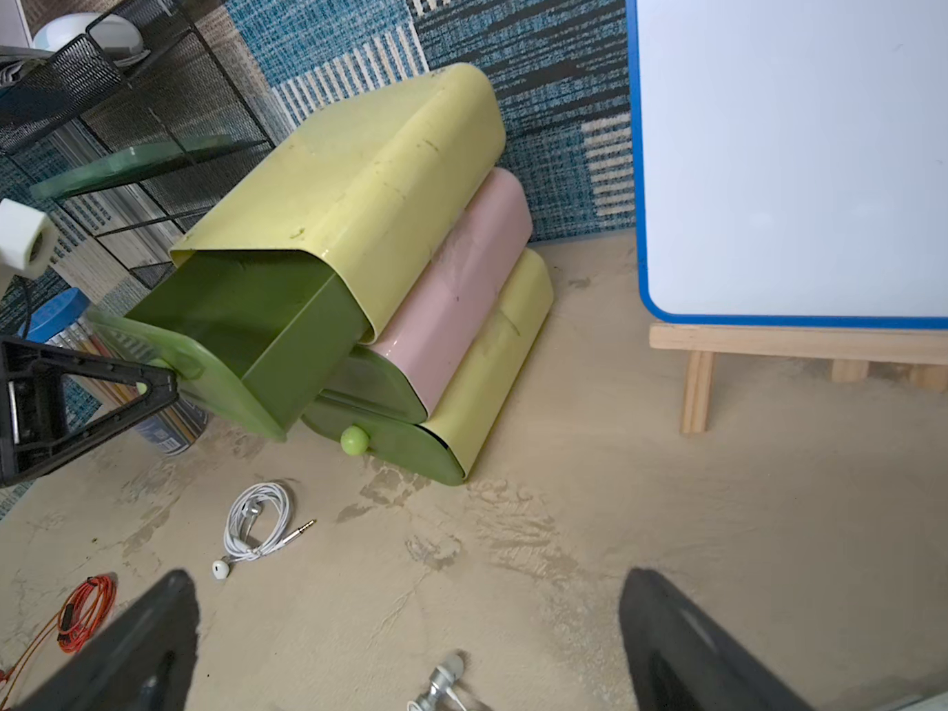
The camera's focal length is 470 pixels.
How far do I shift left or right to line up with the wooden easel in cm? Round it. Tell me briefly.
Answer: 25 centimeters to the right.
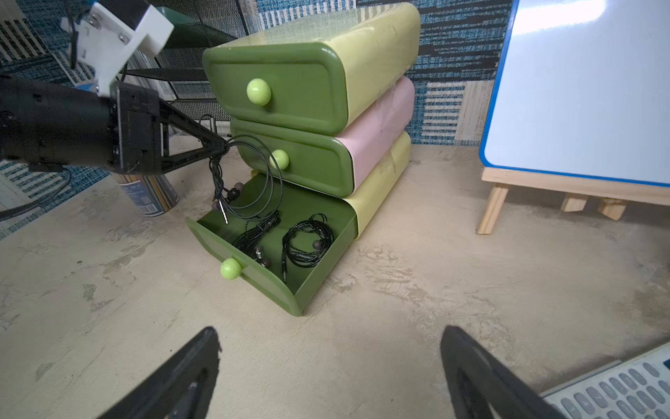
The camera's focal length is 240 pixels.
How far do I shift left or right to line up with the round green knob @ (259,93) in cm? Round it. Tell me briefly.
Answer: 8 centimeters to the left.
